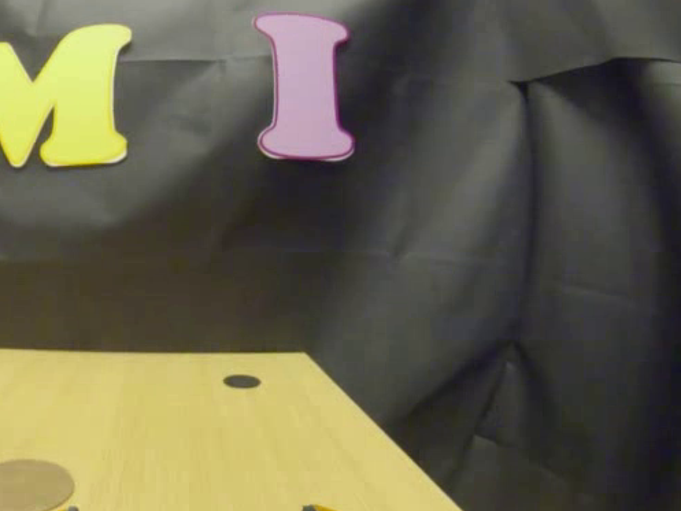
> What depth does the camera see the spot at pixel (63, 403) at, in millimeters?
440 millimeters
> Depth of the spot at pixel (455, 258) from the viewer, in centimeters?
76.9 centimeters
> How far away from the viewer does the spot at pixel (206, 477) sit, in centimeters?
34.5 centimeters
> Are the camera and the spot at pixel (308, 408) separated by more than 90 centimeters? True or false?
false
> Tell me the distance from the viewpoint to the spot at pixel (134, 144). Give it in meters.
0.663 meters
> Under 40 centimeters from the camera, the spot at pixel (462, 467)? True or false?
false
